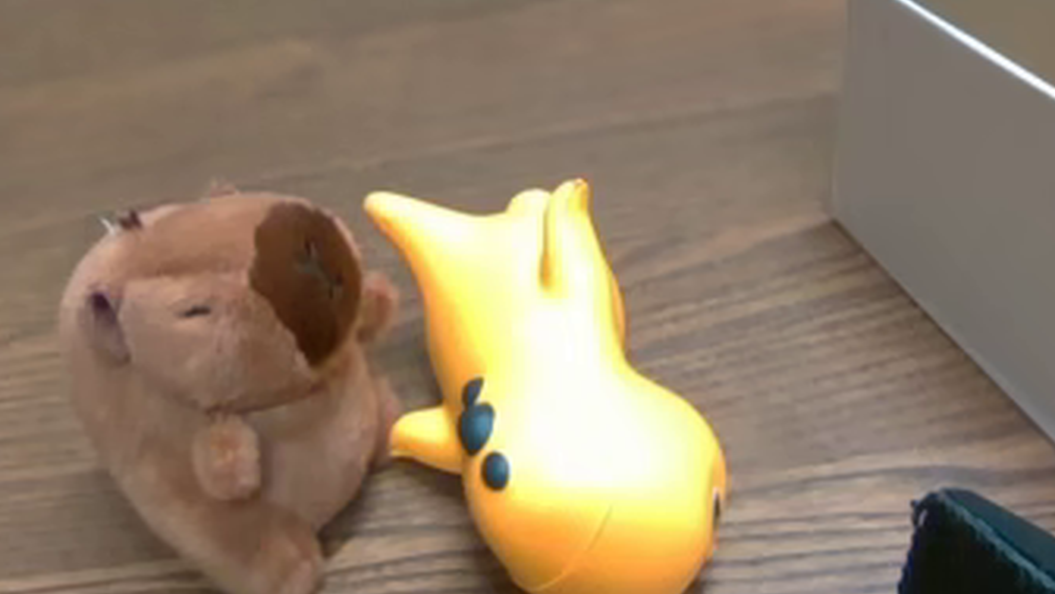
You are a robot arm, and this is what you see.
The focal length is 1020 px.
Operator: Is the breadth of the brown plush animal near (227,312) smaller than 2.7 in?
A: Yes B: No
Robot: B
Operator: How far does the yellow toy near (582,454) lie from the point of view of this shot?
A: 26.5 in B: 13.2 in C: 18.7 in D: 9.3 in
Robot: D
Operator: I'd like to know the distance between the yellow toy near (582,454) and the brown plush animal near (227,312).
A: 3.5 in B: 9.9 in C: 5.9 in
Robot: A
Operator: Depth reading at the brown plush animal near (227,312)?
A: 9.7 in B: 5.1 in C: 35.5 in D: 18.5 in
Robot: A
